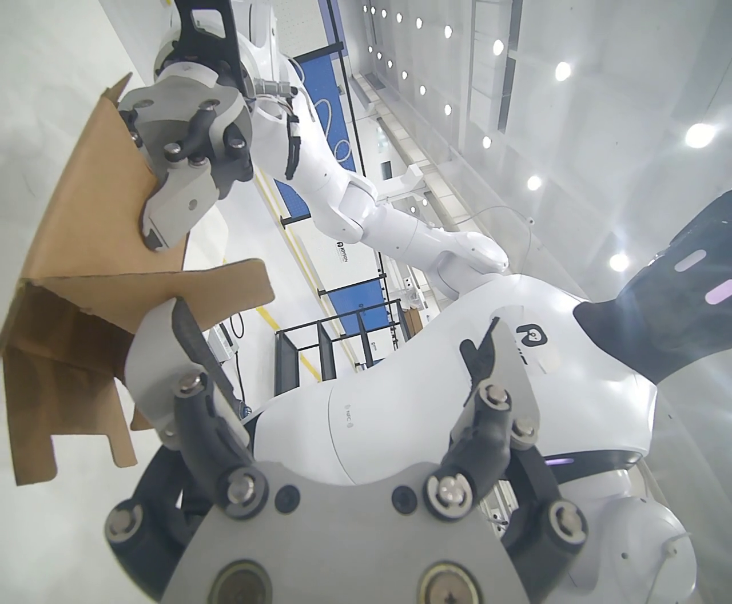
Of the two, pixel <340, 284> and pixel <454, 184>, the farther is pixel <454, 184>.
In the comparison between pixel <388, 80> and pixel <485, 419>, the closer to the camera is pixel <485, 419>.
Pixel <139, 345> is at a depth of 8cm.
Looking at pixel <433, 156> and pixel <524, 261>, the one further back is pixel <433, 156>.
